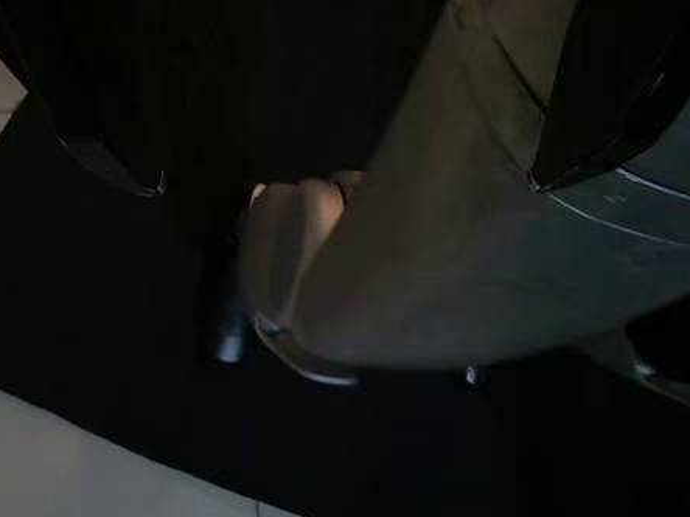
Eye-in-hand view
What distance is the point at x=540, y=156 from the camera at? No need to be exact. 0.11 m from the camera.
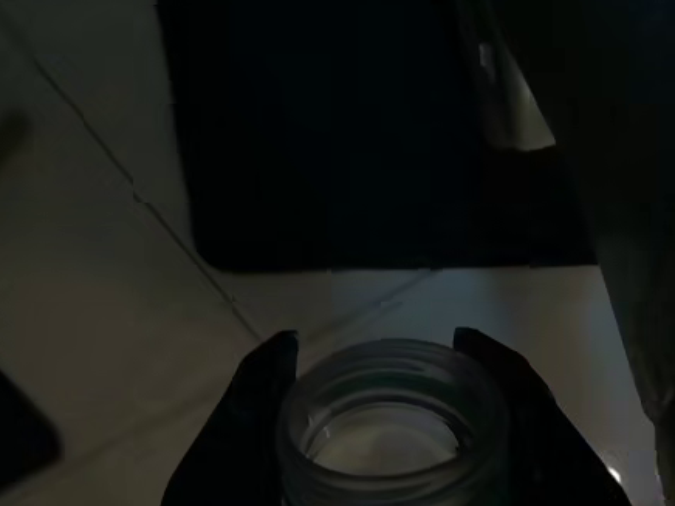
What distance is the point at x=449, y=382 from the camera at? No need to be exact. 0.08 m from the camera.
